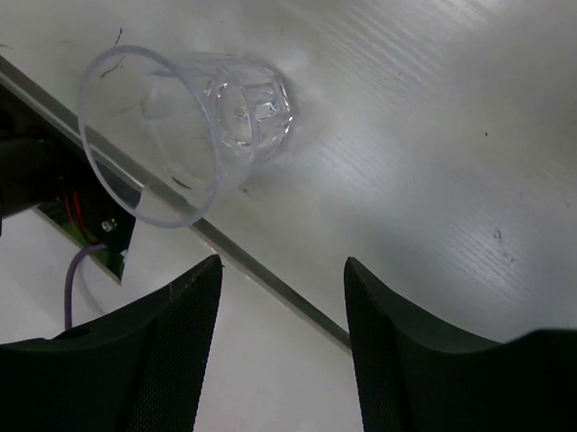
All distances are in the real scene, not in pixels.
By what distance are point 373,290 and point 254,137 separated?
0.546 ft

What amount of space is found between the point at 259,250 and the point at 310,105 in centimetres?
11.5

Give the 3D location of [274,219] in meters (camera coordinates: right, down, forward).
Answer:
(-0.010, 0.003, 0.270)

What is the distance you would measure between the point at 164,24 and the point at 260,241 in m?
0.159

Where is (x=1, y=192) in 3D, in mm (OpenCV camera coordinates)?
(-213, -17, 286)

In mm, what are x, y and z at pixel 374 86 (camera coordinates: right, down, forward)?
(46, -70, 204)

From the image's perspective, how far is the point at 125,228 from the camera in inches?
13.30

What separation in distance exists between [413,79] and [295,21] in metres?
0.072

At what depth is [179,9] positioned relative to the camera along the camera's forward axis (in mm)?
238

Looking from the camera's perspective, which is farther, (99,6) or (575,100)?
(99,6)

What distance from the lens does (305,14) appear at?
0.205m

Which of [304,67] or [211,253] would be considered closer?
[304,67]

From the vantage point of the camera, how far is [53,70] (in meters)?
0.310

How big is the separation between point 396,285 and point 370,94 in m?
0.121

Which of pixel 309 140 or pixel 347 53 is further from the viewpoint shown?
pixel 309 140

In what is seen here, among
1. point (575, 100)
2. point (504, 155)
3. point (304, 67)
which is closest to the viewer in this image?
point (575, 100)

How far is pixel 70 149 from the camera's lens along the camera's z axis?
0.326 meters

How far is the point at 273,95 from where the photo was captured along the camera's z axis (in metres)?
0.232

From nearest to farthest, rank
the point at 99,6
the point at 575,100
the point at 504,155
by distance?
the point at 575,100
the point at 504,155
the point at 99,6

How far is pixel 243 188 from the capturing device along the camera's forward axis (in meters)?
0.271

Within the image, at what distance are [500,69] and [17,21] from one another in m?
0.351

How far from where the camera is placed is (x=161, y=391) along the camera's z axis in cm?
8.6

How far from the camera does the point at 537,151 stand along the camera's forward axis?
0.182 m
